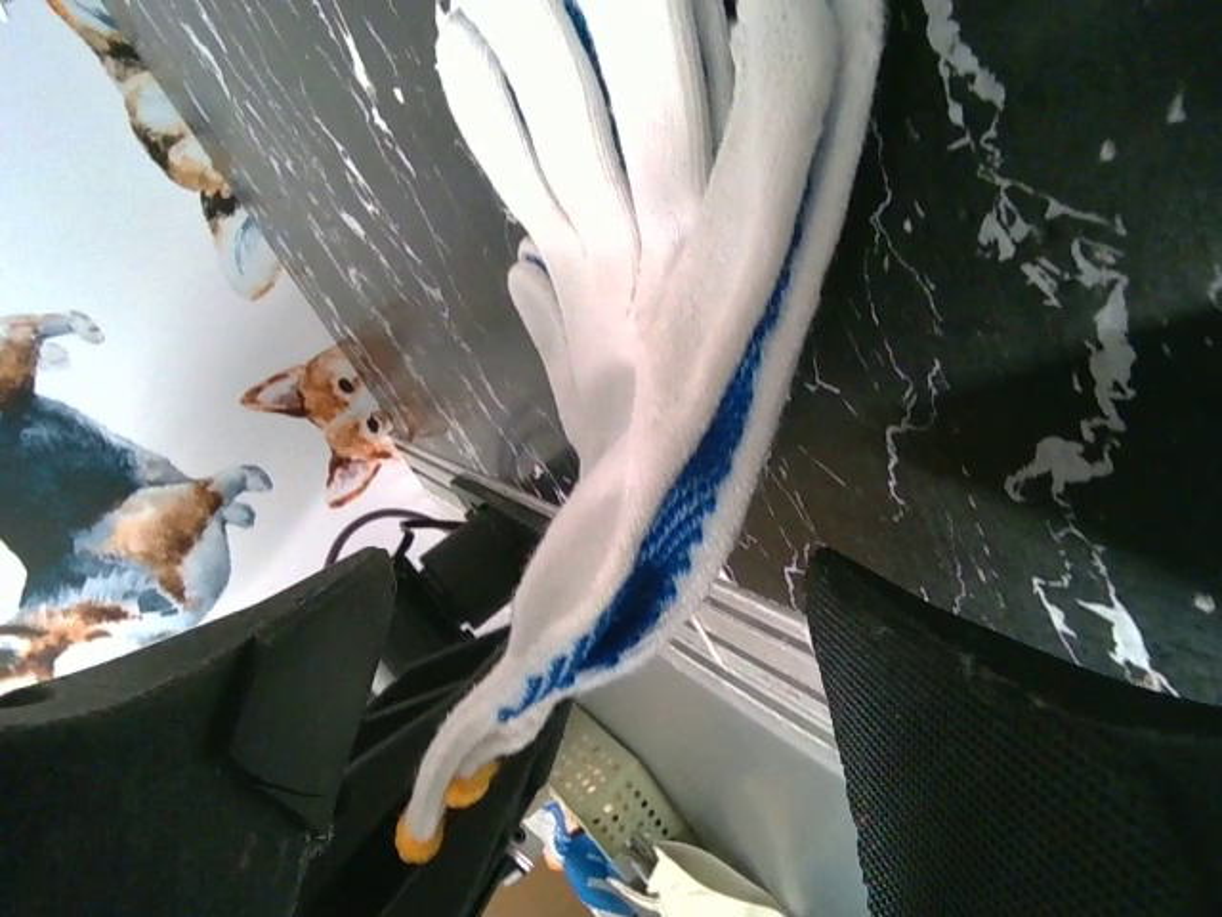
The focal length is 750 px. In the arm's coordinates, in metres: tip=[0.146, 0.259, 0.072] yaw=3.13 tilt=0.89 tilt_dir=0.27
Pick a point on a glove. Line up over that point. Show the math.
Glove: at (669, 363)
Where the gripper would land: (622, 547)
Gap right in the image ≈ -0.008 m, ignoring height (the point only appears right of the landing spot because of the viewpoint)
Gap up in the image ≈ 0.039 m
Image right, in the arm's axes = (cos(yaw), sin(yaw)) = (cos(3.13), sin(3.13)) = (-1.000, 0.012)
Image up, in the arm's axes = (-sin(yaw), cos(yaw)) = (-0.012, -1.000)
Move = gap right × image right + gap up × image up = -0.008 × (-1.000, 0.012) + 0.039 × (-0.012, -1.000) = (0.008, -0.039) m
Goal = tip + move = (0.146, 0.259) + (0.008, -0.039) = (0.154, 0.220) m
Distance to move = √(0.008² + (-0.039)²) = 0.040 m
Already lined up (within 0.02 m)? 0.040 ≥ 0.02, so no
